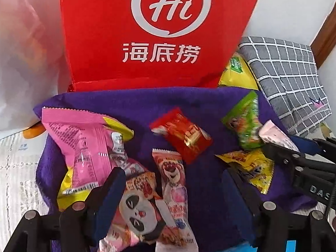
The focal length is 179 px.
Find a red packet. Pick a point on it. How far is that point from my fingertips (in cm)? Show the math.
Where the fingertips would meet: at (173, 171), depth ≈ 13.1 cm
Red packet: at (181, 136), depth ≈ 21.7 cm
Ahead = object depth - fingertip depth = 21.7 - 13.1 = 8.6 cm
Right of the fingertips ≈ 1.0 cm
Down from the fingertips ≈ -2.0 cm
Total distance = √(ahead² + right² + down²) = √(8.6² + 1.0² + (-2.0)²) = 8.9 cm
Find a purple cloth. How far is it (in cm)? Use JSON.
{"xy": [191, 103], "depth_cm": 26.4}
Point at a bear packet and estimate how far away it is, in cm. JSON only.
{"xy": [174, 193], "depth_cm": 17.0}
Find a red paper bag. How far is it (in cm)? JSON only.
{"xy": [159, 10], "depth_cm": 15.4}
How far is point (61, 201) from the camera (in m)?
0.13
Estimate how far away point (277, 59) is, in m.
0.34
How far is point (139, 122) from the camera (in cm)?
23.6
